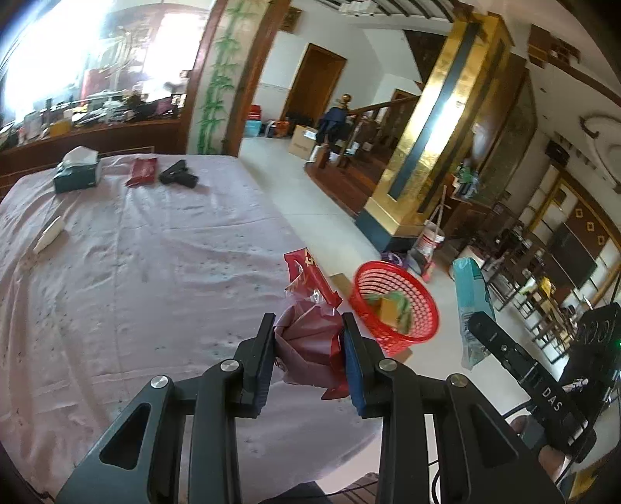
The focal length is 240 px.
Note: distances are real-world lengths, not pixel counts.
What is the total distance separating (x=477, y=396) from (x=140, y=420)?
105mm

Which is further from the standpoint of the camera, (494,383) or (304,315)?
(494,383)

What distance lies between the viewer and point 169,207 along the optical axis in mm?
461

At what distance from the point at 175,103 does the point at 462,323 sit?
112.7cm

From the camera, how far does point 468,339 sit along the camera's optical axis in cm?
15.3

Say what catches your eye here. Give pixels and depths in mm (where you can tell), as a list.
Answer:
- green tissue box [76, 173]
- pink-clothed table [136, 271]: 316 mm
- crumpled red wrapper [311, 337]: 108 mm
- red packet [142, 171]: 508 mm

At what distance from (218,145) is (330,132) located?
2109 millimetres

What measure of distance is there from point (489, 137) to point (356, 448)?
3.21 metres

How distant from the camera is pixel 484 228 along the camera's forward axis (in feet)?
8.74

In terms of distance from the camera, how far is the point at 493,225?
2.52 meters

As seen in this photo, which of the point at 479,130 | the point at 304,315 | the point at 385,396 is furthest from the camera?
the point at 479,130

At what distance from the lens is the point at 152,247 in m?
0.36

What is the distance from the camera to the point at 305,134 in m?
3.32

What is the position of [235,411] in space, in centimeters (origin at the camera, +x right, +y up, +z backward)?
(-2.4, -4.9, -6.2)

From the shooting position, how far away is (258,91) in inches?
141.88

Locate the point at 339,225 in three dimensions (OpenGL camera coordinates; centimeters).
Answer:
(29.7, 31.0, -230.7)

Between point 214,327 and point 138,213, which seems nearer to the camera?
point 214,327

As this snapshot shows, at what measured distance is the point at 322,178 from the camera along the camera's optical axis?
297.8 cm
